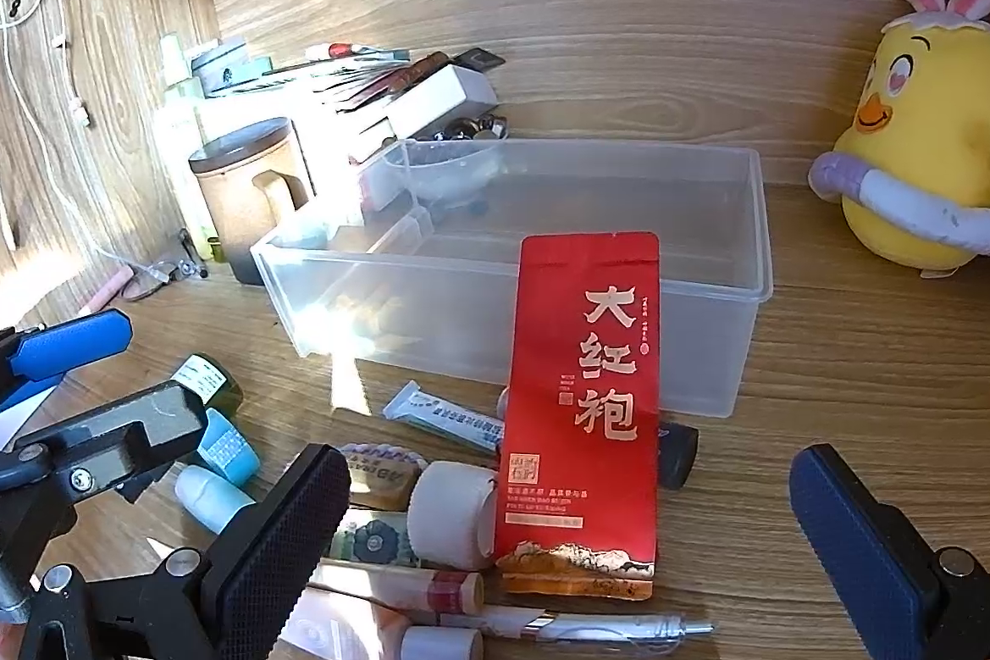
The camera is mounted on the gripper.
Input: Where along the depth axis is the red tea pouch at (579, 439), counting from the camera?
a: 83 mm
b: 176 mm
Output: b
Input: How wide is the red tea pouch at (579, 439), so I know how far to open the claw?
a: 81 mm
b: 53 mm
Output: b
